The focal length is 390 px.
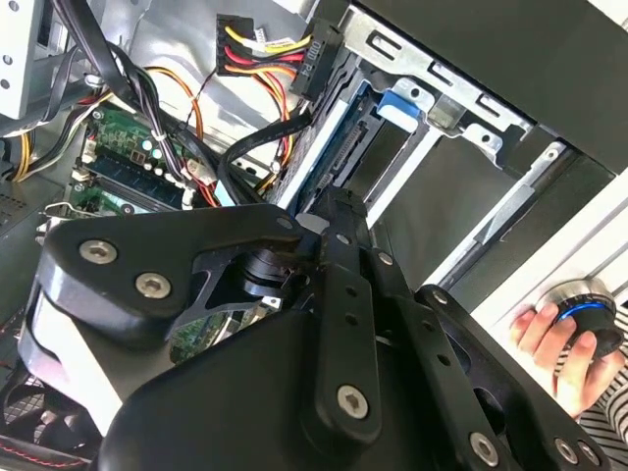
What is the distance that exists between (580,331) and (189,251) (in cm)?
40.9

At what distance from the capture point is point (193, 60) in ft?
0.967

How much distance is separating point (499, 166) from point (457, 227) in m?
0.067

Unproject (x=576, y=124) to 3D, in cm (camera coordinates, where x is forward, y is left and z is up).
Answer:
(13.9, -9.6, 4.0)

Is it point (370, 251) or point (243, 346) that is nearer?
point (243, 346)

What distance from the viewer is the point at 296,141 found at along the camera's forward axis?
9.70 inches

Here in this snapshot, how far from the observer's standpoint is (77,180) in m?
0.332

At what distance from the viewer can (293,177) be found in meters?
0.185

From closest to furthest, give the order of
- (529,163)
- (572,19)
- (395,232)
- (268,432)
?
(268,432) → (572,19) → (529,163) → (395,232)

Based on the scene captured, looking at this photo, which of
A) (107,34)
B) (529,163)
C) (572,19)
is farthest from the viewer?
(107,34)

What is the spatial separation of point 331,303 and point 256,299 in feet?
0.109

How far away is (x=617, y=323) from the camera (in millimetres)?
419

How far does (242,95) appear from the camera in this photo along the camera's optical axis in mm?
307

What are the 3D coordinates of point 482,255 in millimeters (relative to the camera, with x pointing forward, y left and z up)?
(172, -75, -10)

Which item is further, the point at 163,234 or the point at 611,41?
the point at 611,41

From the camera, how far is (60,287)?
65 mm

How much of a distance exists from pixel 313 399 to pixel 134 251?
0.144 ft

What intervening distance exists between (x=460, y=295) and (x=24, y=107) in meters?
0.208

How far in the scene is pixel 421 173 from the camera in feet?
1.009

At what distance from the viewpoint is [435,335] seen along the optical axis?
91 millimetres

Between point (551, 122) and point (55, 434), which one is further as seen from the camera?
point (55, 434)

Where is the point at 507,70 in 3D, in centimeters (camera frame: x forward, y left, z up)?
(13.1, -6.7, 5.6)

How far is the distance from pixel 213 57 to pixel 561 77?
0.791 feet
